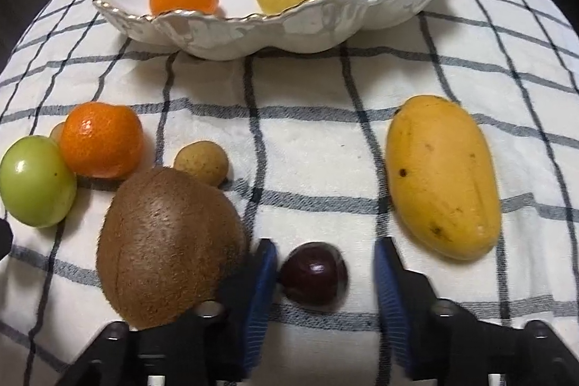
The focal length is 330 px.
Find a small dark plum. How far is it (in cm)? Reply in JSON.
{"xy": [314, 275], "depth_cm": 11.1}
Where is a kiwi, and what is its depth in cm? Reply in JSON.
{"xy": [168, 247], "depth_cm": 9.2}
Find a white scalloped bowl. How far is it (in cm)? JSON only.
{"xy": [373, 9], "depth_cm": 14.2}
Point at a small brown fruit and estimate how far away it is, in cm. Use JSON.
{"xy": [201, 163], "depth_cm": 13.6}
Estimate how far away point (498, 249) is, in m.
0.138
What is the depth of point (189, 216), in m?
0.098
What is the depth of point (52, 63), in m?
0.200
